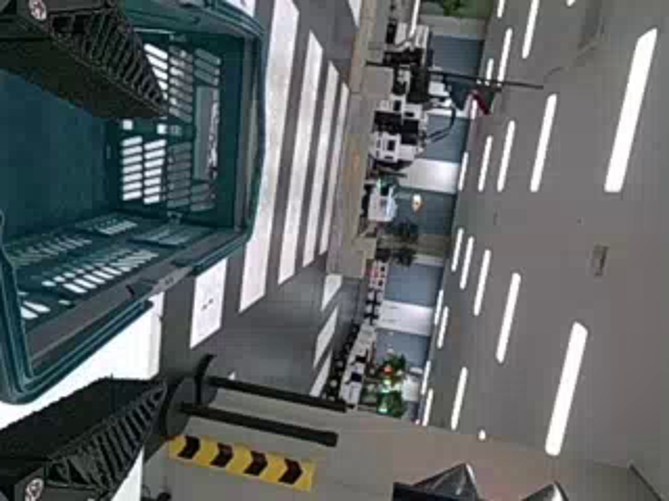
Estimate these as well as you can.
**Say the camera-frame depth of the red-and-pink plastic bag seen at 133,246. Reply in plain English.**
There isn't a red-and-pink plastic bag in this view.

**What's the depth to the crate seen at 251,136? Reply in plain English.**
From the lens, the crate seen at 251,136 is about 0.4m away.

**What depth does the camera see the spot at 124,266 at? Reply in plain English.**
Relative to the camera, the spot at 124,266 sits at a depth of 0.3m.

